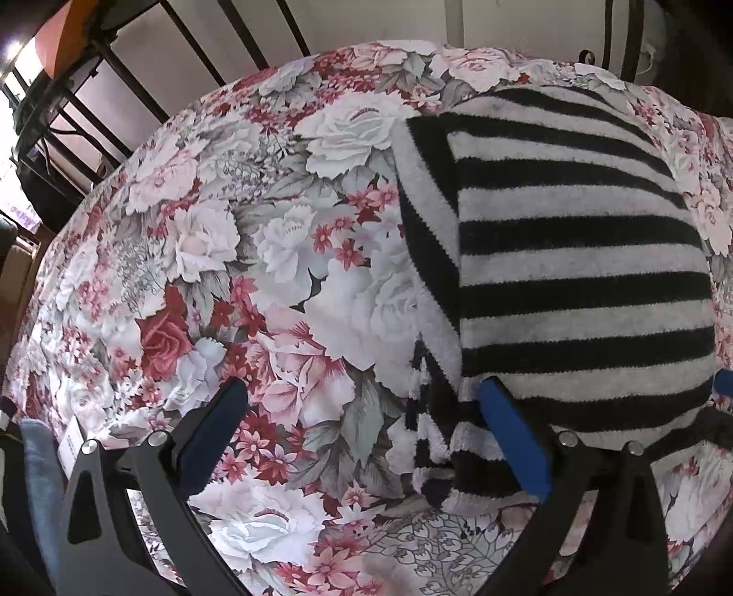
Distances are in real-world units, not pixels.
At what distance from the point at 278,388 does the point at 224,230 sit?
0.386ft

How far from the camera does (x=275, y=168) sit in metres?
0.202

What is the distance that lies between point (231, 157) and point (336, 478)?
0.256 meters

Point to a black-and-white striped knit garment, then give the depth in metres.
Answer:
(573, 284), 0.094 metres

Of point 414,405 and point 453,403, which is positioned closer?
point 453,403

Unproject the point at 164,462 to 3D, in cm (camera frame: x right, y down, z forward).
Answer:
(-5.6, 4.6, 5.5)

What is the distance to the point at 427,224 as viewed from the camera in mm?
117

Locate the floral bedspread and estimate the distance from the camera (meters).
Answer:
(275, 275), 0.171 meters

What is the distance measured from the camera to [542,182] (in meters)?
0.100

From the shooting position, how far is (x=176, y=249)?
188 mm

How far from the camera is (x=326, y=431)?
0.142 meters

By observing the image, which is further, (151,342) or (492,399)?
(151,342)

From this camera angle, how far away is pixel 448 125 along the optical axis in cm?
11.2

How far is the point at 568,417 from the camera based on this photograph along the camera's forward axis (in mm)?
84

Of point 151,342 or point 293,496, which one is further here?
point 151,342

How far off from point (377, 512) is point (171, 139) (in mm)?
396

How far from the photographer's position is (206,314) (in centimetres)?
17.6

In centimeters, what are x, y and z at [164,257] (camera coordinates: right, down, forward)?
(-16.3, -3.6, 18.9)

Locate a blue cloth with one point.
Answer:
(41, 482)

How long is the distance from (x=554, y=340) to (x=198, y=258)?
0.223 m
